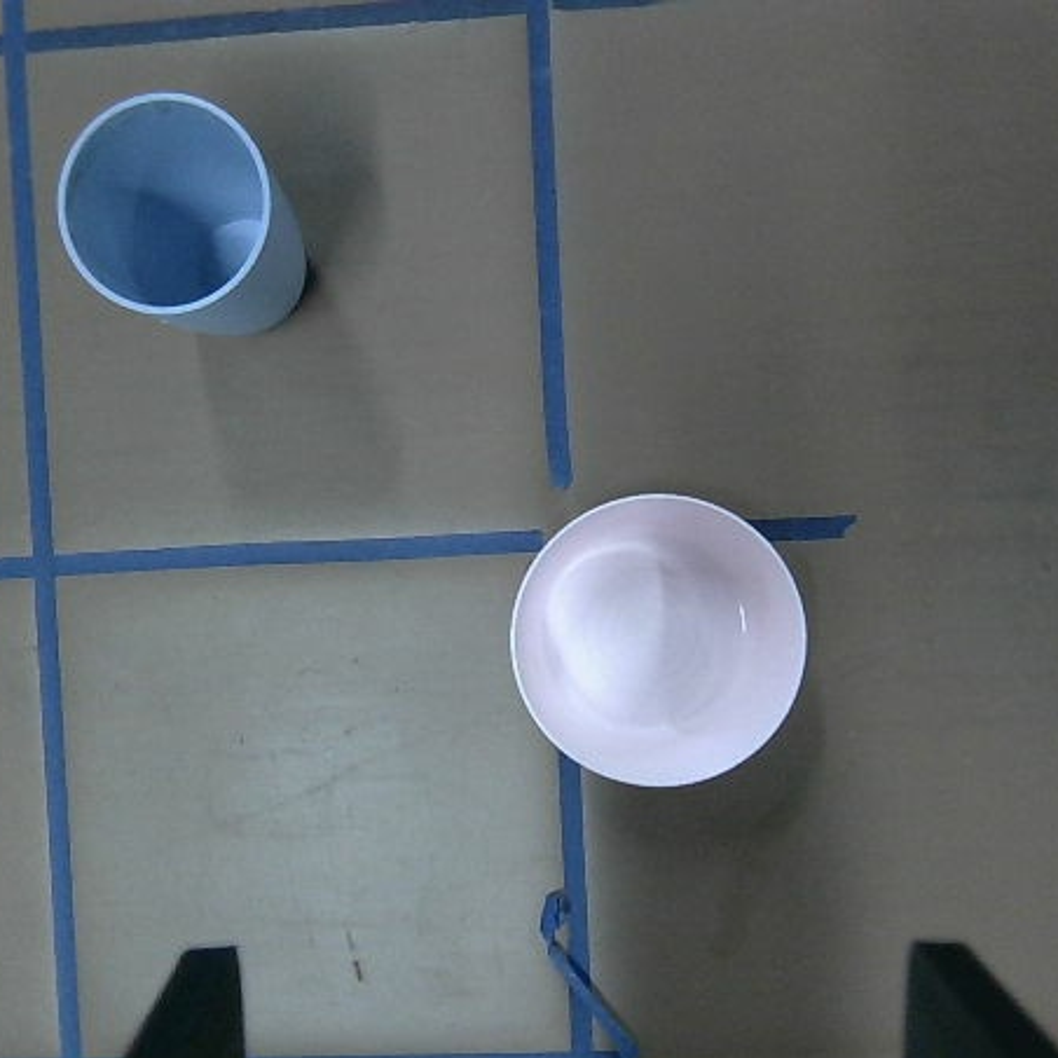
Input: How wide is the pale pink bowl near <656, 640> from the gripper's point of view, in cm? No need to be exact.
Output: approx. 12 centimetres
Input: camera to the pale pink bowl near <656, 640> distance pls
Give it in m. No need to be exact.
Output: approx. 0.48 metres
